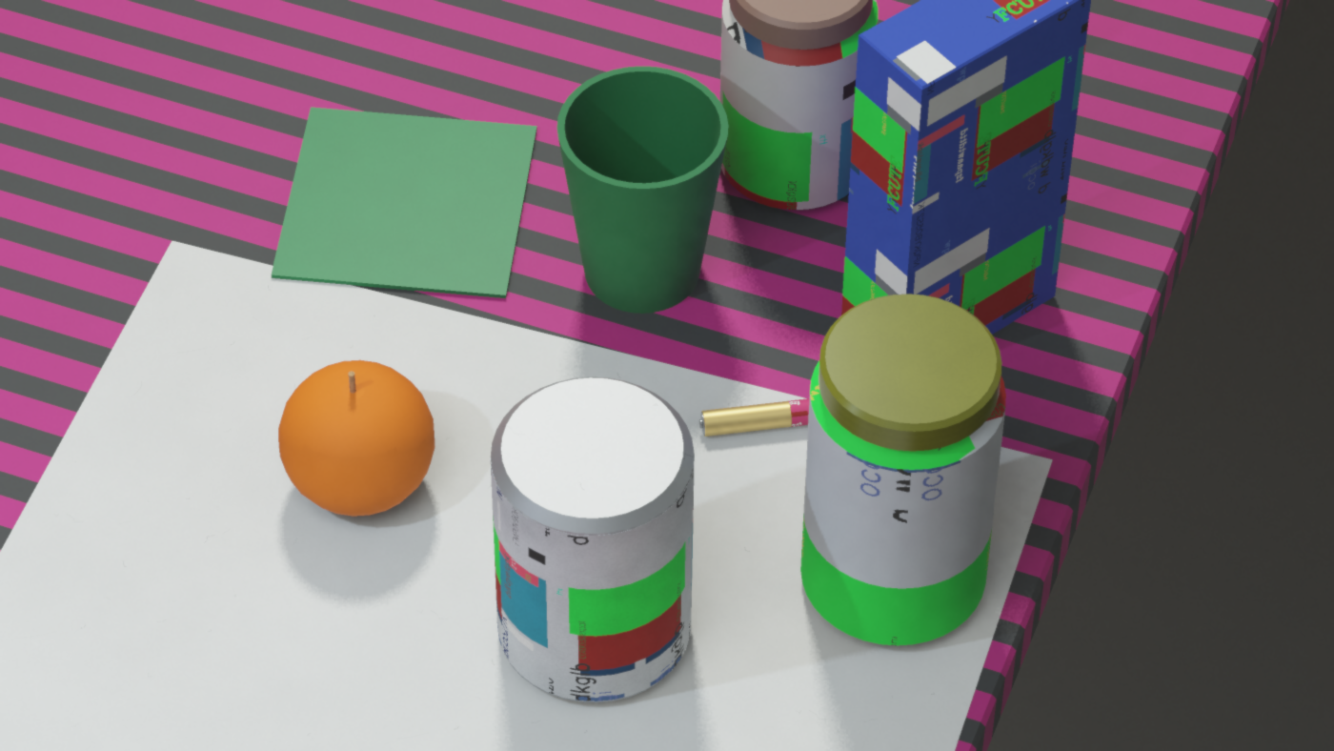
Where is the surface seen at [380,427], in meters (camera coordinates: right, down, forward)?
(-0.110, 0.020, 1.512)

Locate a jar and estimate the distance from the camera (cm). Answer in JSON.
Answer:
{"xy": [901, 469], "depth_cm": 142.3}

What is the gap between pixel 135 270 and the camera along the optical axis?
163.4 centimetres

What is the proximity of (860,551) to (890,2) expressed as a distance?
361 millimetres

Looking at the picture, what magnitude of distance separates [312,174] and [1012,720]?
109.3 centimetres

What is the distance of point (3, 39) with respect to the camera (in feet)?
5.652

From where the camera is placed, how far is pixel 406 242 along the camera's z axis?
1.642 metres

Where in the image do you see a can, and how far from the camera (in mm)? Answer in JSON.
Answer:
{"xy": [593, 537], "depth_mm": 1411}

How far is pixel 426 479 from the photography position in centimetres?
156.2

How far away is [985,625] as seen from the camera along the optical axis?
151.7cm

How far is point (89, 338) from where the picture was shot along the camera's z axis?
1610mm

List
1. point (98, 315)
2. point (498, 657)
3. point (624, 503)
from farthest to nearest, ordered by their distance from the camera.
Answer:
1. point (98, 315)
2. point (498, 657)
3. point (624, 503)

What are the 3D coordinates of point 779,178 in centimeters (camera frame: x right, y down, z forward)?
(4.7, -8.2, 163.8)

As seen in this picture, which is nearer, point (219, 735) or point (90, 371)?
point (219, 735)

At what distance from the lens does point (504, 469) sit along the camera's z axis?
4.672 feet

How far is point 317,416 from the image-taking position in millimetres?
1514

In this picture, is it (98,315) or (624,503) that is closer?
(624,503)

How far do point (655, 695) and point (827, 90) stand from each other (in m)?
0.268

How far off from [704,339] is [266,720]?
25.4 centimetres
